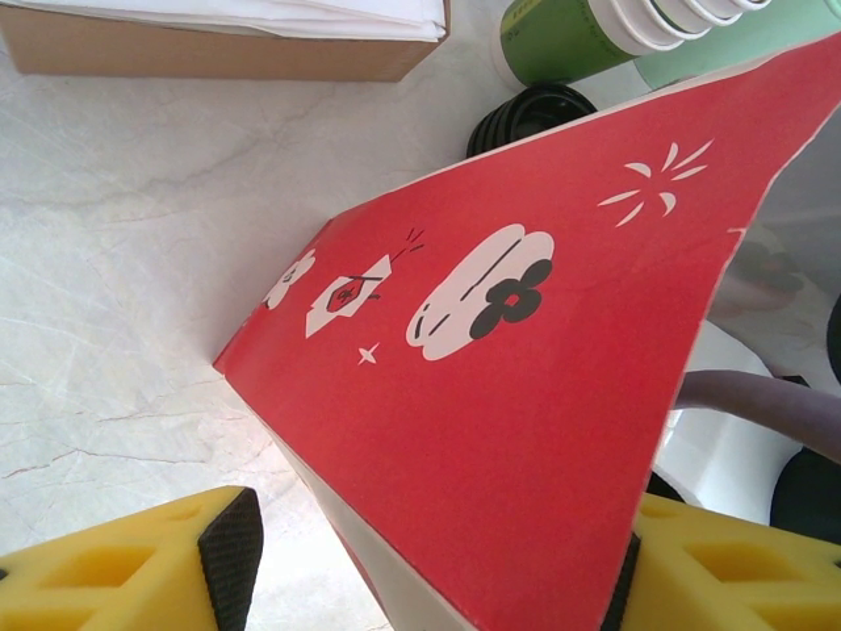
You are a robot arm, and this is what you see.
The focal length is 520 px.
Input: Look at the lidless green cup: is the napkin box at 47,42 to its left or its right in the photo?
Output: Left
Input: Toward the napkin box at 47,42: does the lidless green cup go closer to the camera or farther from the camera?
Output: Closer
